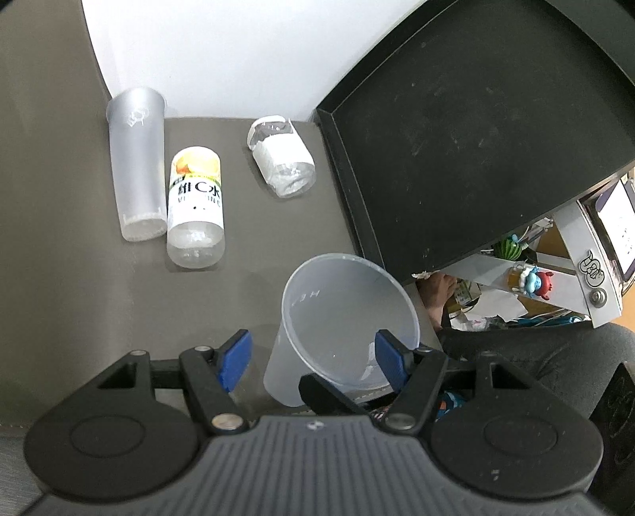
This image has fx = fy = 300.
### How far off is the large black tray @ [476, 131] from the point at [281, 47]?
313 millimetres

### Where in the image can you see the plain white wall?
[222, 52]

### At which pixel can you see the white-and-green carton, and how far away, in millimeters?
not in frame

